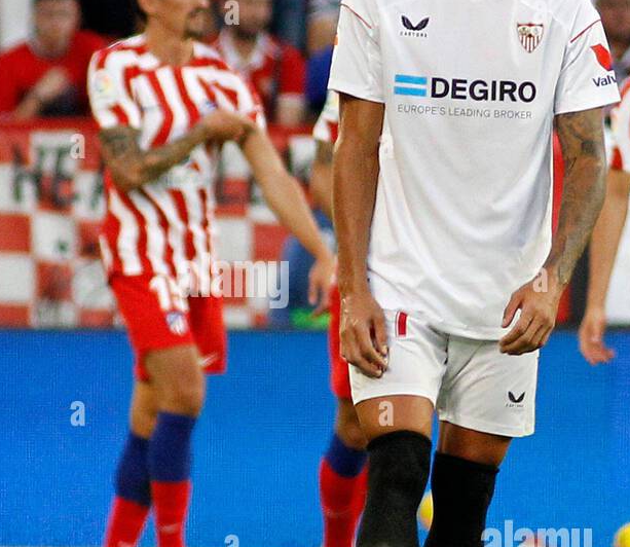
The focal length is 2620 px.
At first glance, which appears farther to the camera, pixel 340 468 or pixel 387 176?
pixel 340 468

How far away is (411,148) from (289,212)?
13.3 ft

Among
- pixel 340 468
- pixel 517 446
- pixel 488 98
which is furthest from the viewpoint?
pixel 517 446

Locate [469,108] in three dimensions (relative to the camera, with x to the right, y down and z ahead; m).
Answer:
(0.34, -0.37, 5.89)

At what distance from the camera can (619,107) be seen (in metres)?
9.53

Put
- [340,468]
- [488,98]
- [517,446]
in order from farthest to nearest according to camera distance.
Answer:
[517,446], [340,468], [488,98]

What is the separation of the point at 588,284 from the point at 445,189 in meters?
5.38

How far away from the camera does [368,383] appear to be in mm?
5878

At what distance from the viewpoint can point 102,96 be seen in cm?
990

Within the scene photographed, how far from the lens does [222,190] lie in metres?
12.2

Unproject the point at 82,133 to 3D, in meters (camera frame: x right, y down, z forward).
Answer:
(-1.07, -0.65, 12.11)

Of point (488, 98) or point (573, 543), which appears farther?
point (573, 543)

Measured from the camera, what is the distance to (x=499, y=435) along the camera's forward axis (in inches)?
236

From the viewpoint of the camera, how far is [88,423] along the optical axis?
12086mm

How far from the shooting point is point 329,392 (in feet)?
40.1

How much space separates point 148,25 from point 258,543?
315cm

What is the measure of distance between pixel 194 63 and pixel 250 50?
3666mm

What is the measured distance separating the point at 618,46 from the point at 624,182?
428cm

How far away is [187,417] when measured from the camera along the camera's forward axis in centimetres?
983

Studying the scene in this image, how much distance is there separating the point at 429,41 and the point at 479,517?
43.8 inches

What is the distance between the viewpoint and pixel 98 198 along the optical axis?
39.9ft

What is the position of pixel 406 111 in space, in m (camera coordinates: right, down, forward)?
(0.20, -0.36, 5.90)

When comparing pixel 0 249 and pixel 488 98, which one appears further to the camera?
pixel 0 249
